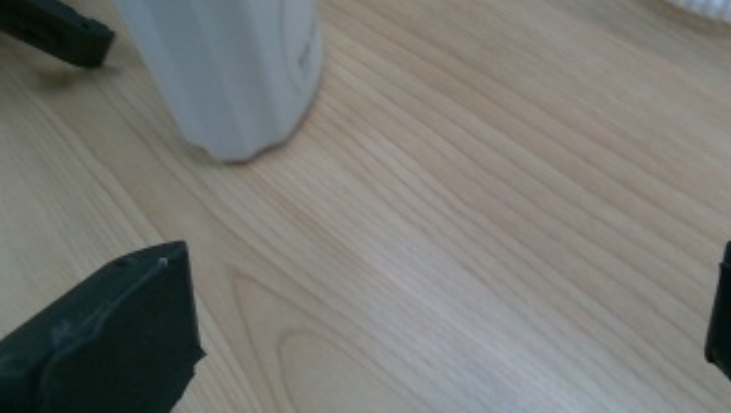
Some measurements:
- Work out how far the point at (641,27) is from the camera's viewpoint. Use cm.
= 22.9
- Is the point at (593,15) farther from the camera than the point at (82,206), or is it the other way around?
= point at (593,15)
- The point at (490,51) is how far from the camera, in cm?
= 22.9
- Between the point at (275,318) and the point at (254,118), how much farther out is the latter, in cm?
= 2.7
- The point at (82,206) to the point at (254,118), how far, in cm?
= 7.4
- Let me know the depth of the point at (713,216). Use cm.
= 16.8
